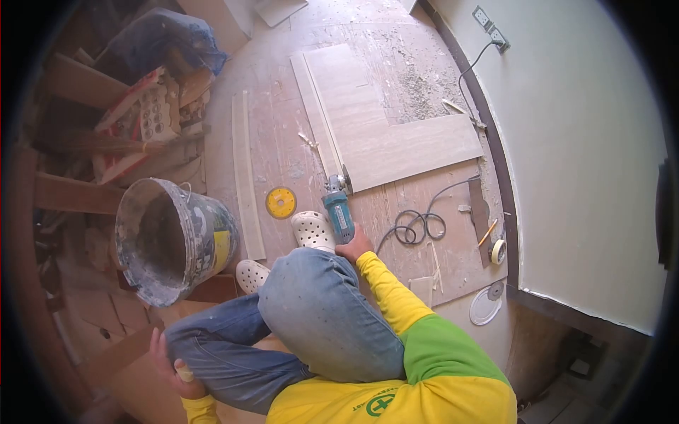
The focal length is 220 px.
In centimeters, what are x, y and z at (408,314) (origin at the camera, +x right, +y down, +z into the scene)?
(13.8, 20.5, 39.5)

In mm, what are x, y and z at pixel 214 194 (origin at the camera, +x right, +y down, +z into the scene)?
(-449, -69, 684)

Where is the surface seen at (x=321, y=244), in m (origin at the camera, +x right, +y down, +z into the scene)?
(-0.058, 0.091, 0.636)

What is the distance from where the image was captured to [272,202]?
0.683 m

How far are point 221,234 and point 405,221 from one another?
0.560m

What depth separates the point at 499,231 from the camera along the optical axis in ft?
2.336

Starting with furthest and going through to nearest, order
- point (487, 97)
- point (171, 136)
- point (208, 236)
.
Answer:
1. point (487, 97)
2. point (171, 136)
3. point (208, 236)

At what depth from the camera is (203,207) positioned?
0.483 meters

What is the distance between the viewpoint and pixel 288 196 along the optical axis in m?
0.687

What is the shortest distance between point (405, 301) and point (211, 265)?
481mm

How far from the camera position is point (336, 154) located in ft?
2.245

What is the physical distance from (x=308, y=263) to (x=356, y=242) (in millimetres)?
348

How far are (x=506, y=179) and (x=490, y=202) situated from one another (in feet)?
0.370

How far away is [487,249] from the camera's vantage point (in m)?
0.700

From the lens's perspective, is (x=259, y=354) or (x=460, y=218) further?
(x=460, y=218)

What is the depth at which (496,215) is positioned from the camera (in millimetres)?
707

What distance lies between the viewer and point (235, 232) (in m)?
0.633

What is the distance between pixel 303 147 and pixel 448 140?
0.516m

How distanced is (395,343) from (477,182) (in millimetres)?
649

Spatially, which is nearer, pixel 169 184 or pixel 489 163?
pixel 169 184

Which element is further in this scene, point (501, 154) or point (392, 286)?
point (501, 154)

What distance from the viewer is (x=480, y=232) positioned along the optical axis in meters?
0.706

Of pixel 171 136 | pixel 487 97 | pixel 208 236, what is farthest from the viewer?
pixel 487 97
